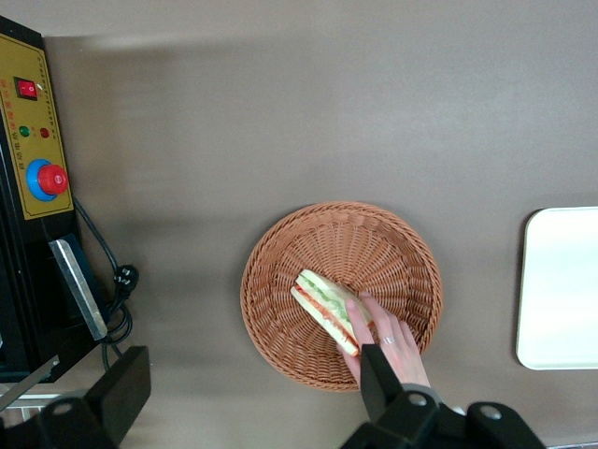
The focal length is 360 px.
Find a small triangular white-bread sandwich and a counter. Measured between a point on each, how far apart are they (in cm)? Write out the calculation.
Small triangular white-bread sandwich: pixel (324, 307), depth ≈ 50.3 cm
Counter: pixel (280, 122), depth ≈ 53.6 cm
Gap in the image plane ≈ 27.4 cm
Depth gap = 53.6 − 50.3 = 3.3 cm
Distance = √(gap in the image plane² + depth gap²) = √(27.4² + 3.3²) = 27.6 cm
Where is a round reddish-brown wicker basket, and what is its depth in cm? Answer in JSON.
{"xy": [280, 281], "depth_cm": 57.3}
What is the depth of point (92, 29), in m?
0.52
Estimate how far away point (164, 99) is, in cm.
53.7
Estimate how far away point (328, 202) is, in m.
0.51
